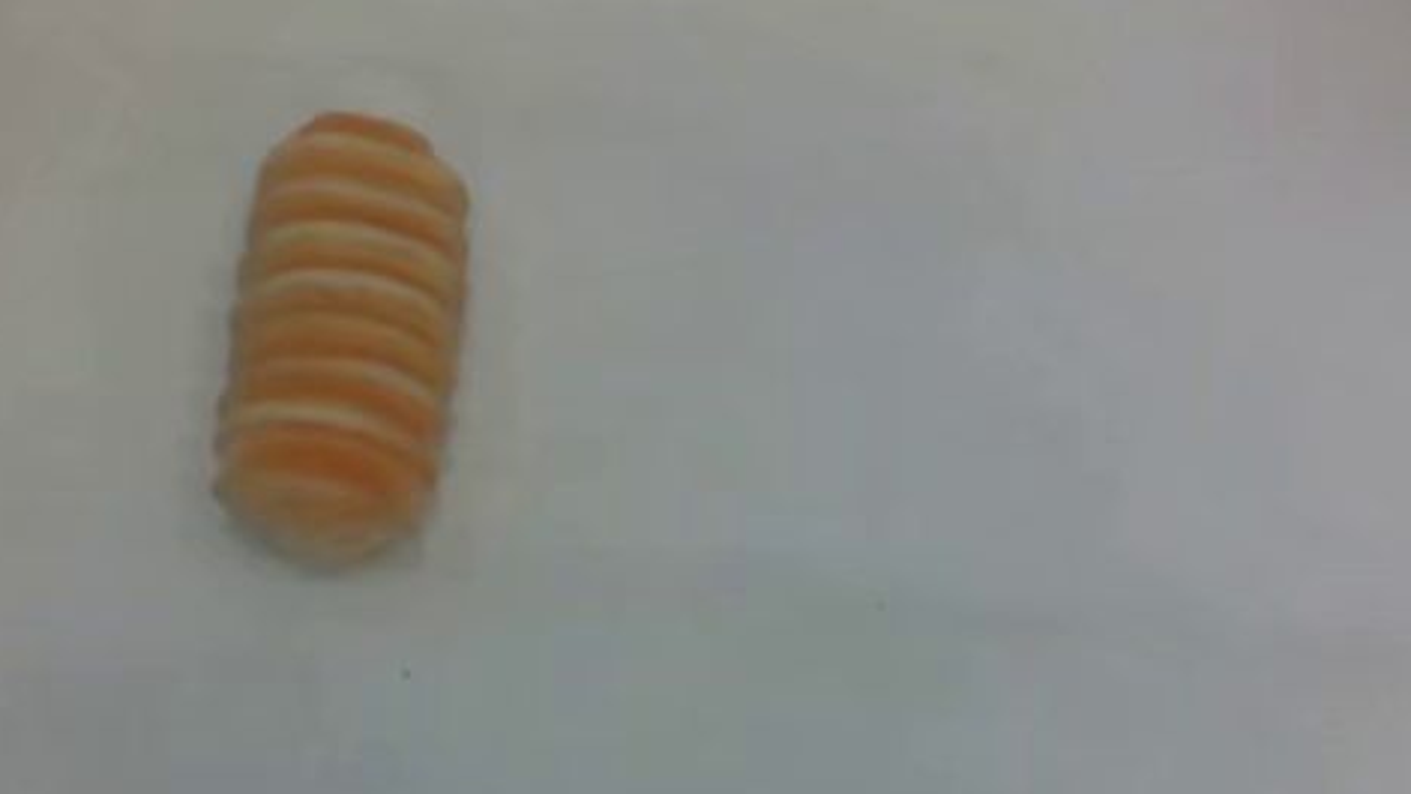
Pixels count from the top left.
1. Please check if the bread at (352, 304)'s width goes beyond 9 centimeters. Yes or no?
No.
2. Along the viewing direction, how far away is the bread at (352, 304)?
0.499 meters.
